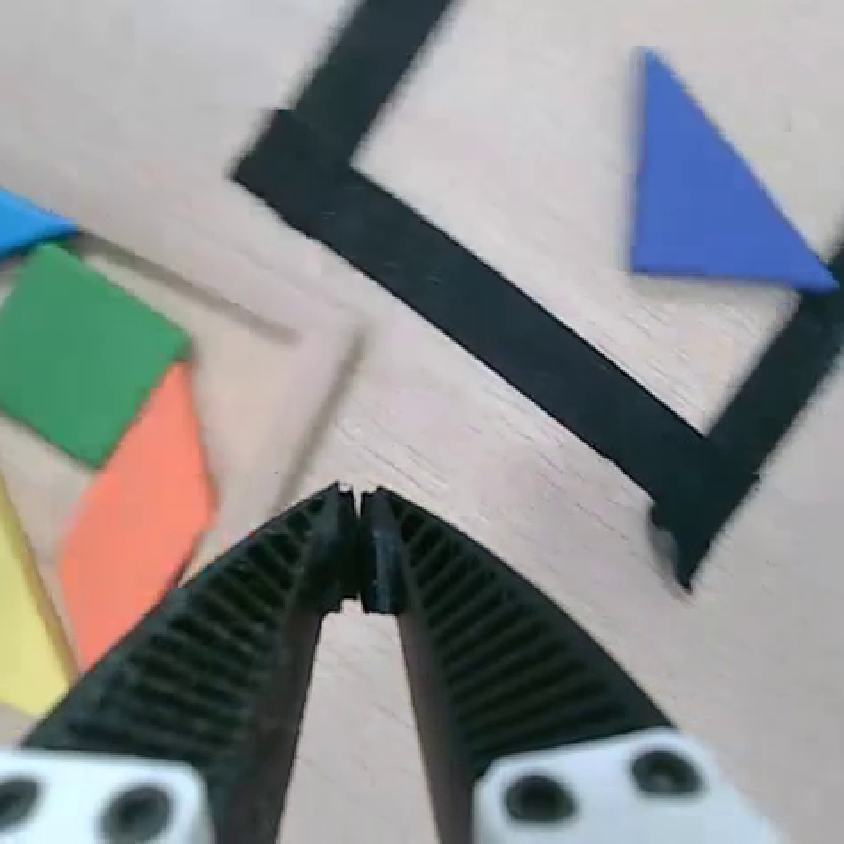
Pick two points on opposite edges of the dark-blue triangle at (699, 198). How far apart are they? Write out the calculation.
Physical span ≈ 3.2 cm
Opposite edges: (629, 253), (747, 162)
Span in pixels = sqrt((747 - 629)^2 + (253 - 162)^2) = 149 px
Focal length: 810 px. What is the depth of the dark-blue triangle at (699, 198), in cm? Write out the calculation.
Depth = focal length * physical span / span in pixels = 810 * 3.2 / 149 = 17.4 cm
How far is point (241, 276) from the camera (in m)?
0.18
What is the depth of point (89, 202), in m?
0.17
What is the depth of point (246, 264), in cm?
17.7
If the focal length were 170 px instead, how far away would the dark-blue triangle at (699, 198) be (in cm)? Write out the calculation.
Depth = focal length * physical span / span in pixels = 170 * 3.2 / 149 = 3.7 cm
